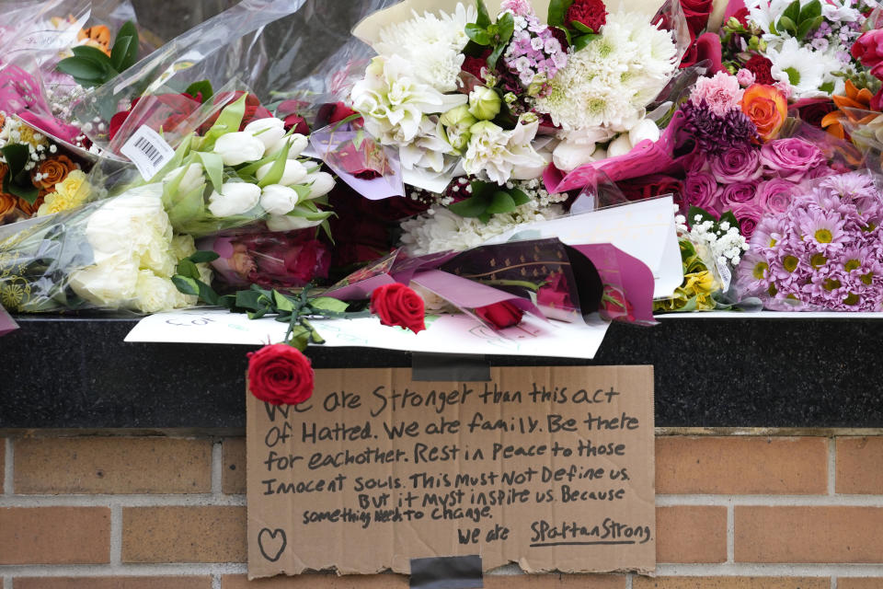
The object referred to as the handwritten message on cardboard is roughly 420 mm long.
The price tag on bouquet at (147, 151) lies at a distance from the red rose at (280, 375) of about 363 mm.
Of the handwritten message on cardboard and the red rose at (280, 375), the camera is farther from the handwritten message on cardboard.
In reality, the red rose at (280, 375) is 58 mm wide.
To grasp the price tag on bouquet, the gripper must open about 48 mm.
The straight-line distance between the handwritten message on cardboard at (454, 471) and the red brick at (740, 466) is 308 mm.
